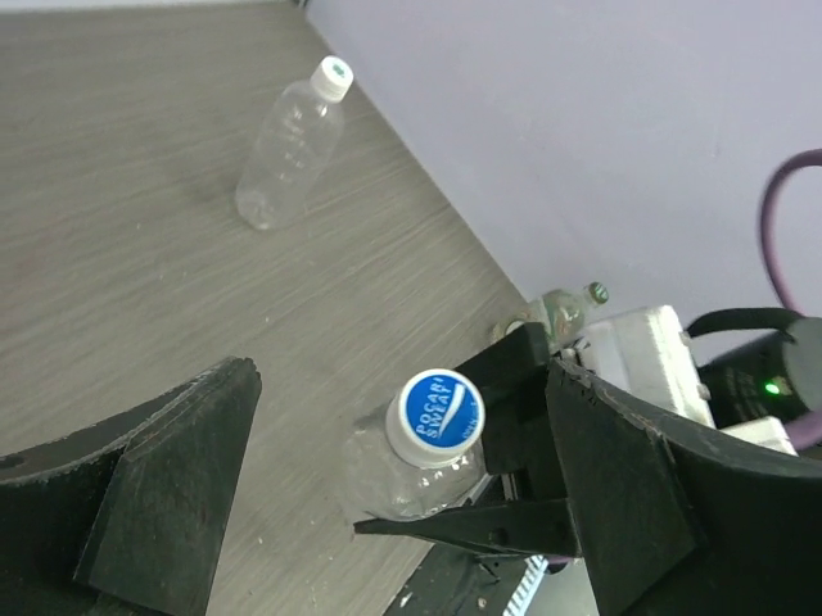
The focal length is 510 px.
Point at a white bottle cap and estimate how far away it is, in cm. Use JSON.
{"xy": [434, 417], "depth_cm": 16.4}
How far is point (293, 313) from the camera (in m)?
0.543
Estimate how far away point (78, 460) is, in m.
0.075
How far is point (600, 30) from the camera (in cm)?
59.6
